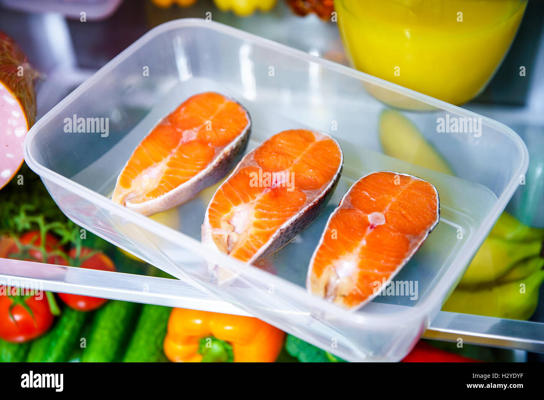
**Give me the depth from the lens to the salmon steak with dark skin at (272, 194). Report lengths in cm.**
Estimated at 48.6 cm.

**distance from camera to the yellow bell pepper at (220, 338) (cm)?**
Approximately 52.1 cm.

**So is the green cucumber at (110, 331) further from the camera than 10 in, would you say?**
Yep

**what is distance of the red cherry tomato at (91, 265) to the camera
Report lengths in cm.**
That's 50.4 cm.

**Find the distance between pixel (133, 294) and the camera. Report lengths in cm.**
47.2 cm, roughly.

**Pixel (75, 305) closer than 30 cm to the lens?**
Nope

